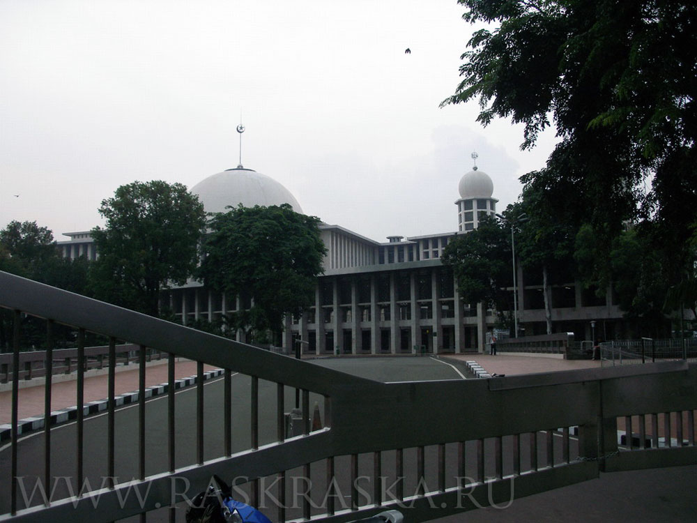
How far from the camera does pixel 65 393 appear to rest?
2592 millimetres

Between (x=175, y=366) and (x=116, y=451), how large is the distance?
1.42ft

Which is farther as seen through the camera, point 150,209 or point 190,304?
point 190,304

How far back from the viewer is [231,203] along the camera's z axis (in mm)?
72438

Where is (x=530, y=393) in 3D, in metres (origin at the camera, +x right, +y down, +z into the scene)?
(1.14, 0.82, 3.81)

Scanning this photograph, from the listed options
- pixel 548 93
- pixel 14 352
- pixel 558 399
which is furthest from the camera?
pixel 548 93

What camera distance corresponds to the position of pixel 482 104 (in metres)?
8.39

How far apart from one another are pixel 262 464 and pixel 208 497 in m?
0.45

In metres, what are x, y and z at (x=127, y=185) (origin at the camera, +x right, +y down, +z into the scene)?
(-13.99, -4.79, 38.75)

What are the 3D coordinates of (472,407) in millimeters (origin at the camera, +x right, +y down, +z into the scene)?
(718, 847, 3545)

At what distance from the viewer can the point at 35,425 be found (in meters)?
2.56

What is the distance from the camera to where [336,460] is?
20.1 feet

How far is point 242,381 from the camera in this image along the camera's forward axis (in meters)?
3.32

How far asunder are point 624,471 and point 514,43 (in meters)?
5.54

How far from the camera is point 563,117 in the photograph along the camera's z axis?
8047mm

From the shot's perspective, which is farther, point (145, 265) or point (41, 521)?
point (145, 265)

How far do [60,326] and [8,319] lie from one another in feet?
0.63

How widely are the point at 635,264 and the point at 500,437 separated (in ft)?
103

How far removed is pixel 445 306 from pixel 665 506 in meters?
52.0

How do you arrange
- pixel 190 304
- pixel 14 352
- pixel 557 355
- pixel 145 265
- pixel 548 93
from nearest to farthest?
1. pixel 14 352
2. pixel 548 93
3. pixel 557 355
4. pixel 145 265
5. pixel 190 304

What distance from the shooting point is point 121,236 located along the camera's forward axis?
3816cm

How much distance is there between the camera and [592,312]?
1683 inches
